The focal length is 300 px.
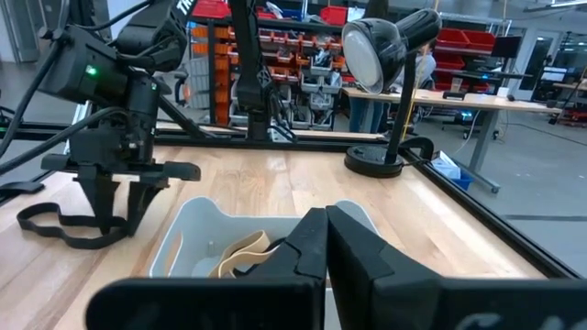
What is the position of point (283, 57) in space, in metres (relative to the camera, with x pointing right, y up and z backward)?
(-0.079, 0.784, -2.128)

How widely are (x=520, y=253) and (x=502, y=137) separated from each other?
15.374 ft

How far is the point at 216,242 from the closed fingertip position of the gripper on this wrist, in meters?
0.26

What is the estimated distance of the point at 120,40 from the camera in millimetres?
333

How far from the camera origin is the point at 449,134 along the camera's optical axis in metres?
3.83

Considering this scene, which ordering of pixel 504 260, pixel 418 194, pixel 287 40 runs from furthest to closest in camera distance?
pixel 287 40, pixel 418 194, pixel 504 260

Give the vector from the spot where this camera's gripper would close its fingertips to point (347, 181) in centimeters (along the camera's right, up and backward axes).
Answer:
(9.1, -1.2, -46.7)

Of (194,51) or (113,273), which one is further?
(194,51)

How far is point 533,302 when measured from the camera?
3.4cm

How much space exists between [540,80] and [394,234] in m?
5.34

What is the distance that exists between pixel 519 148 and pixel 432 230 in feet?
14.48

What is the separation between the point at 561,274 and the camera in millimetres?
358

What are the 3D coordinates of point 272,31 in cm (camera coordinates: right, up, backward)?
(-15.6, 95.6, -209.6)

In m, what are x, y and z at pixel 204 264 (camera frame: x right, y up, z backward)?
(-0.100, -0.109, -0.328)

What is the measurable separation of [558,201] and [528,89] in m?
2.64

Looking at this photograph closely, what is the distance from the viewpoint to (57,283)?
0.963ft

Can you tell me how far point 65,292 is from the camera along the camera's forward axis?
28.4 cm

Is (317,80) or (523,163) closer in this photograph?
(317,80)

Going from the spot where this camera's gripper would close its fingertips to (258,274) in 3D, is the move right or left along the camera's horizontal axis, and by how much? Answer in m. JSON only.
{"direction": "left", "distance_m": 0.018}

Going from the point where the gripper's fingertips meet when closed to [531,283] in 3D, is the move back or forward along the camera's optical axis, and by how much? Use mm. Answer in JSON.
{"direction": "back", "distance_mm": 75}

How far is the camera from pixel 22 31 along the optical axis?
425.6 cm

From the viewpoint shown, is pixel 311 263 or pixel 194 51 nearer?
pixel 311 263

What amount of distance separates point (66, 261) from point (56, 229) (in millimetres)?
57

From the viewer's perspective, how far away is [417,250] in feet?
1.29

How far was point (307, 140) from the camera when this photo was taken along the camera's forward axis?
763 mm

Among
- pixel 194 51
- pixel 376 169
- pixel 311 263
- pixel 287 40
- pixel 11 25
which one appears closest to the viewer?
pixel 311 263

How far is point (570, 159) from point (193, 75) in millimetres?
4470
